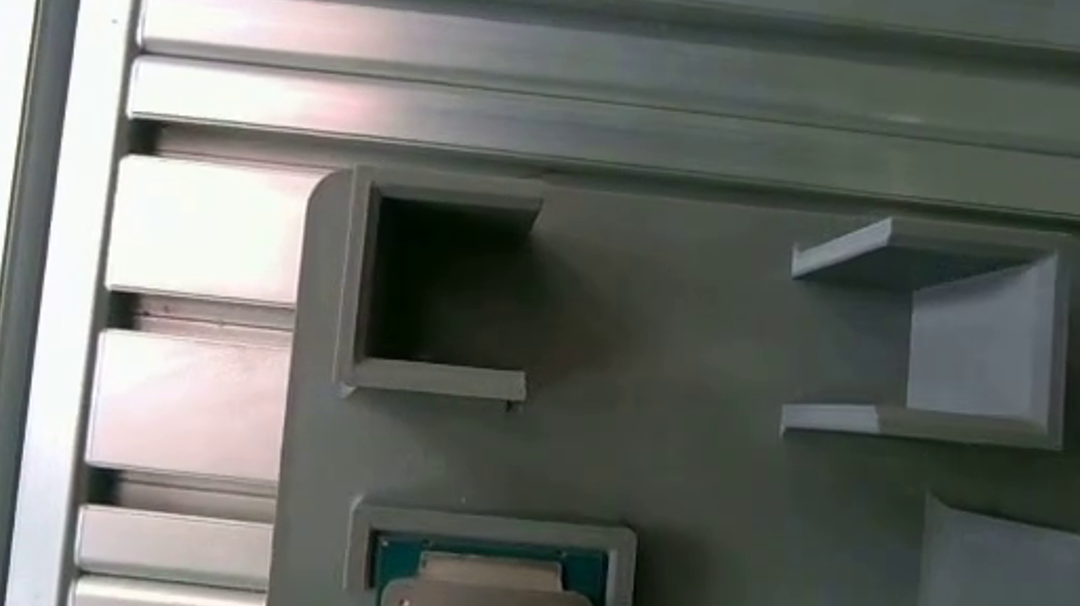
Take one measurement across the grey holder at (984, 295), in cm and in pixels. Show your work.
Physical size ≈ 3.7 cm
Opposite edges: (921, 435), (936, 223)
Size in the image = √((936 − 921)² + (435 − 223)²) = 213 px
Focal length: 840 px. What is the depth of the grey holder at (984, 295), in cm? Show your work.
Distance from the camera = focal length × physical size / size in the image = 840 × 3.7 / 213 = 14.6 cm
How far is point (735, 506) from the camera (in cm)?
18.1
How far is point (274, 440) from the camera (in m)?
0.188
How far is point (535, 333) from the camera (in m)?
0.183
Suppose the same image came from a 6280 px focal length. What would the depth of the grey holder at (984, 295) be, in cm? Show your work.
Distance from the camera = focal length × physical size / size in the image = 6280 × 3.7 / 213 = 109.1 cm
